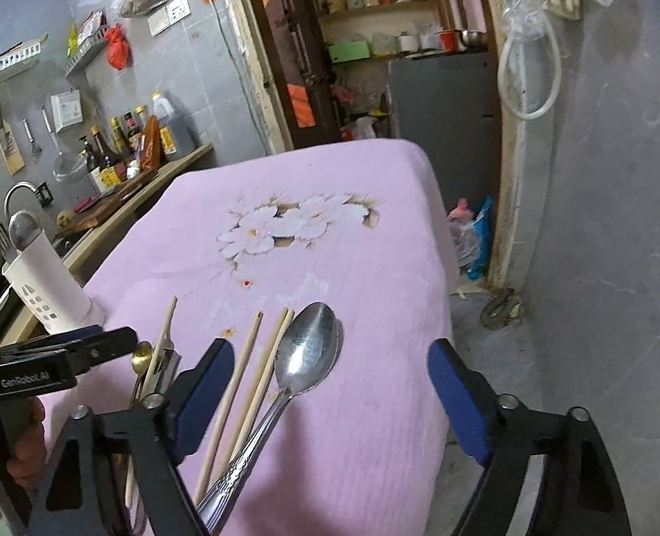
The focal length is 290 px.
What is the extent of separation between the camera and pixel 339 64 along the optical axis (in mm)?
1594

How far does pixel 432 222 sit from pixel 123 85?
117.0 cm

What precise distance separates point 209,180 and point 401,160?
341mm

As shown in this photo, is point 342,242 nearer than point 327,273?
No

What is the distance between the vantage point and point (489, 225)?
3.294ft

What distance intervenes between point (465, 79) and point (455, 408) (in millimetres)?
1176

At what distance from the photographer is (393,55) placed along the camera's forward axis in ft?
4.788

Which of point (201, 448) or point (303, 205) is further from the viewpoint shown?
point (303, 205)

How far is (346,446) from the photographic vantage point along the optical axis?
0.122 meters

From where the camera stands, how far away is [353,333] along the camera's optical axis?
17.5cm

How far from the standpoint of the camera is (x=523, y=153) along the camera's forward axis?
0.635 m

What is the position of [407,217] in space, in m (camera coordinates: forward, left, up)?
(0.261, -0.073, 0.047)

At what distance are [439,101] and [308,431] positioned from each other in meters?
1.151

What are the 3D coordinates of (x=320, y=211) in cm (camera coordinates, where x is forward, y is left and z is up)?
(30.6, 1.0, 6.1)

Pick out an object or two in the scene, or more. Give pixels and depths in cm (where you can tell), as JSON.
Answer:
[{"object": "grey floor", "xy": [493, 367], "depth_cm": 80.5}, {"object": "grey cabinet", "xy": [443, 97], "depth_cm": 89.7}, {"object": "steel spoon", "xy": [303, 357], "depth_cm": 15.6}, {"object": "sink tap", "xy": [44, 195]}]

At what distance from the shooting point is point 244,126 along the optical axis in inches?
31.07

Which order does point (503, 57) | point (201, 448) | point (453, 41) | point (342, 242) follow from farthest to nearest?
point (453, 41)
point (503, 57)
point (342, 242)
point (201, 448)

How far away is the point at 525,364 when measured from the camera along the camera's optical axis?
76.3 cm
